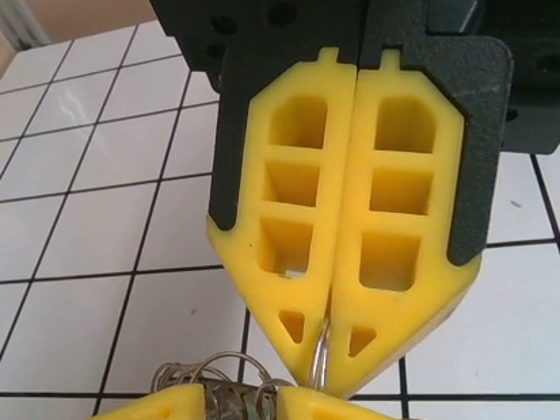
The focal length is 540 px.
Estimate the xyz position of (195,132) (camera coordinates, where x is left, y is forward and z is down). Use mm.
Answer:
(81, 512, -75)

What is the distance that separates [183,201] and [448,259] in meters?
0.38

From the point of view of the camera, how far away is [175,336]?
0.37 m

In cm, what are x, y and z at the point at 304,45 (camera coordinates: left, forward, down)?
(-0.5, 10.4, -3.2)

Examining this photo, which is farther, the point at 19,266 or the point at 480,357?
the point at 19,266

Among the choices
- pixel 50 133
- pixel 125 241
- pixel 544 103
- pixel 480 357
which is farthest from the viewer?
pixel 50 133

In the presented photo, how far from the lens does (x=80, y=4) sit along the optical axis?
2.504ft

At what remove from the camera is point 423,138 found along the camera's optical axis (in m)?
0.10

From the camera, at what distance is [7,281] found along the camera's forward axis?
0.45 m

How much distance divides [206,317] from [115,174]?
199 millimetres

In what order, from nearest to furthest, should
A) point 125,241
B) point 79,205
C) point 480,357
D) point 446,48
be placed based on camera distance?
point 446,48
point 480,357
point 125,241
point 79,205

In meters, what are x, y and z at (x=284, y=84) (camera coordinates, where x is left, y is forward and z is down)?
(-0.001, 0.103, -0.024)

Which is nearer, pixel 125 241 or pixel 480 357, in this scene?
pixel 480 357

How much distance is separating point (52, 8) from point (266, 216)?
2.646 ft

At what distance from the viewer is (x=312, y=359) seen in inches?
3.90

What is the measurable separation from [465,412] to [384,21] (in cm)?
25.7

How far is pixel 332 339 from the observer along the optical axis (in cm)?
9.9

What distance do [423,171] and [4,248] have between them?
1.554ft

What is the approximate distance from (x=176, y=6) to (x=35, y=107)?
574 mm

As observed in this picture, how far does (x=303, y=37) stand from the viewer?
104 mm

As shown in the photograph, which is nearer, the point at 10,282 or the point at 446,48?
the point at 446,48

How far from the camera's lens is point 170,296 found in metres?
0.40

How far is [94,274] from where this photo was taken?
42.8 centimetres
